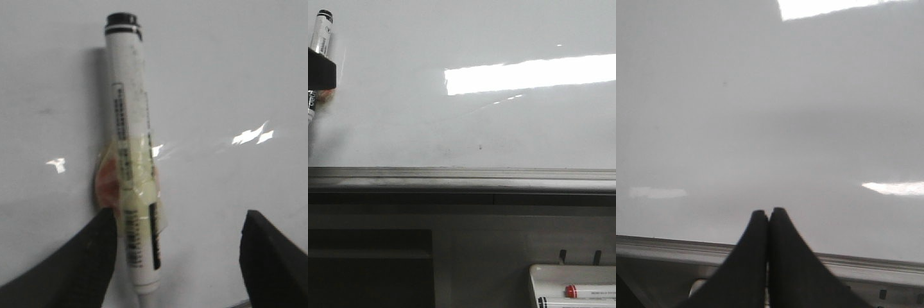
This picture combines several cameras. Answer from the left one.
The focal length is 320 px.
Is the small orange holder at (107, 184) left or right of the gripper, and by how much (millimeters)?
About 30 mm to the left.
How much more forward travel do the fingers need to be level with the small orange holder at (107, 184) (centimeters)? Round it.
Roughly 2 cm ahead of the tips.
